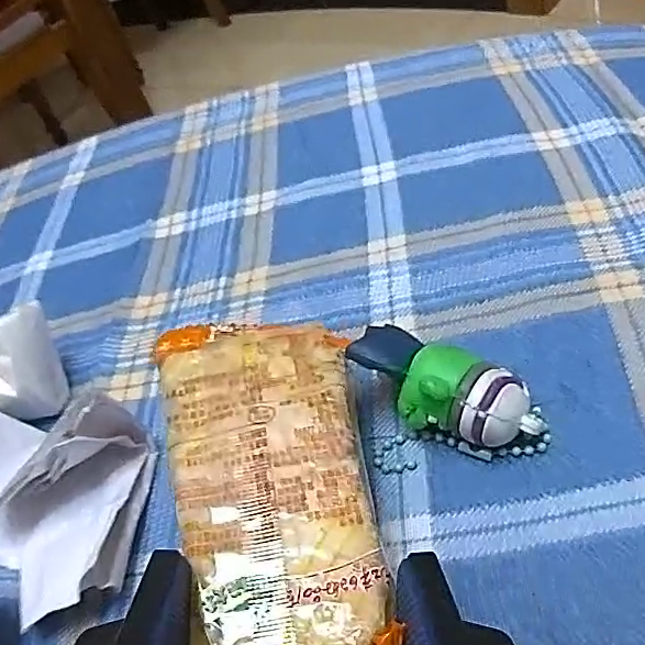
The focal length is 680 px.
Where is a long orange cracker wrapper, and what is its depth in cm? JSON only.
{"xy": [293, 642], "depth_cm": 11.1}
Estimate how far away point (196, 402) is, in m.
0.150
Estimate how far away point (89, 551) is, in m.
0.161
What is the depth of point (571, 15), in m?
1.417
